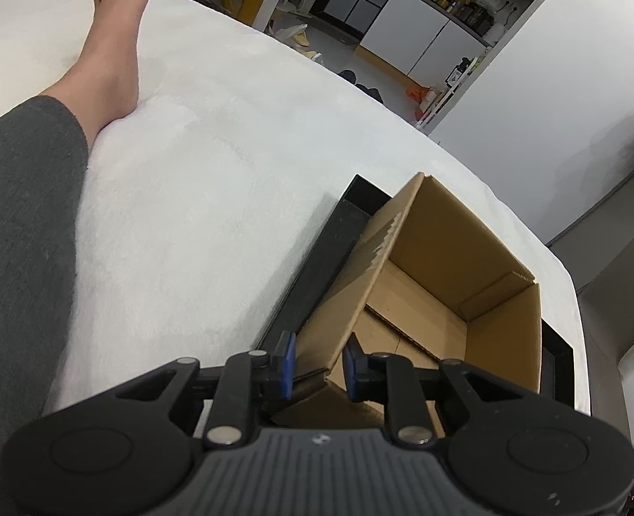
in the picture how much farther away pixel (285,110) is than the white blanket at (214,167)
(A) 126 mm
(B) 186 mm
A
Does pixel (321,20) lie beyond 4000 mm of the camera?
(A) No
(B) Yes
A
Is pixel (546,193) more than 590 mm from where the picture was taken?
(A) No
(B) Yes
B
